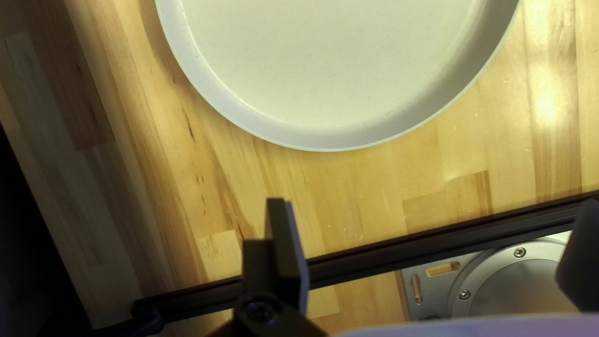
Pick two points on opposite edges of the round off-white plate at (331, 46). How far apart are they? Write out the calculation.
Real span: about 22.4 cm
Edges: (174, 53), (493, 53)
Apparent span = 493 - 174 = 319 px
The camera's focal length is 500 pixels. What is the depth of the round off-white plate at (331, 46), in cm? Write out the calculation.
Depth = focal length * real span / apparent span = 500 * 22.4 / 319 = 35.1 cm
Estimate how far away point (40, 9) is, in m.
0.361
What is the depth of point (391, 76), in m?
0.367
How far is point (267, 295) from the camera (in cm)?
10.7
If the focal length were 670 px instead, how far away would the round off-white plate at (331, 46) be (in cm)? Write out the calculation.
Depth = focal length * real span / apparent span = 670 * 22.4 / 319 = 47.0 cm
